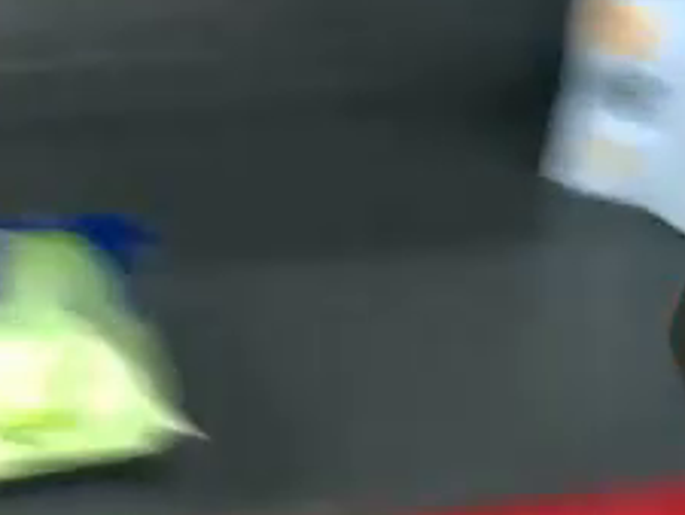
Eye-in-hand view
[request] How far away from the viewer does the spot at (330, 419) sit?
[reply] Roughly 0.342 metres from the viewpoint.
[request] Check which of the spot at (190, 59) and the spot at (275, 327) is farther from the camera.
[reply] The spot at (190, 59), it's more distant.
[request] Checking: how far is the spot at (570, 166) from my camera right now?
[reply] I'd estimate 0.484 metres.
